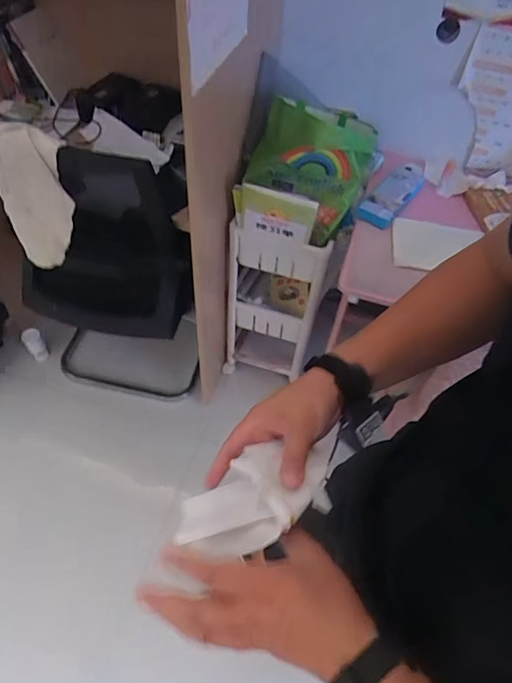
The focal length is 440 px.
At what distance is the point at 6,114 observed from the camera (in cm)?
130.3

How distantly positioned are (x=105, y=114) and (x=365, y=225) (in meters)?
0.842

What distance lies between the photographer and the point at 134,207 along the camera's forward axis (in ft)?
3.685

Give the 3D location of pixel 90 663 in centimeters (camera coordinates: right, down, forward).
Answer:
(-45.7, 88.8, 122.5)

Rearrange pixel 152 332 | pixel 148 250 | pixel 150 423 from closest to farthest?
pixel 148 250
pixel 152 332
pixel 150 423

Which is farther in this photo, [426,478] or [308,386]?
[426,478]

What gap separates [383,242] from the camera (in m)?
1.108

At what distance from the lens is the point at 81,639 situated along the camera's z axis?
126.3cm

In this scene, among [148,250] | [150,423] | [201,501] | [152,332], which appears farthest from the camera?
[150,423]

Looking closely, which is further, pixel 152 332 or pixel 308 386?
pixel 152 332

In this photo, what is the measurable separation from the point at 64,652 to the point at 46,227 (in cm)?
114.3

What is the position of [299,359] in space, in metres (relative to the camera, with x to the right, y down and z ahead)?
(0.148, 0.060, 1.516)

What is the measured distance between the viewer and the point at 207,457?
69.31 inches

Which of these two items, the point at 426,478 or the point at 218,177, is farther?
the point at 218,177

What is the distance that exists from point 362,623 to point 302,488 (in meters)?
0.115

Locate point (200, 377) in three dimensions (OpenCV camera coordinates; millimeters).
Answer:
(-215, 136, 1702)

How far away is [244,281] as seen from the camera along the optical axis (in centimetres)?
144.8

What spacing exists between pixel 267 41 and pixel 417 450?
3.265ft

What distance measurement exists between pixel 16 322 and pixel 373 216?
1.305 metres

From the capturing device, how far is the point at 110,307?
1.295m

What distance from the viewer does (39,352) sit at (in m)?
1.682

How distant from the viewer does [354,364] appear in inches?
19.12

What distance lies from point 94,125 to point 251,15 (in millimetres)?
602
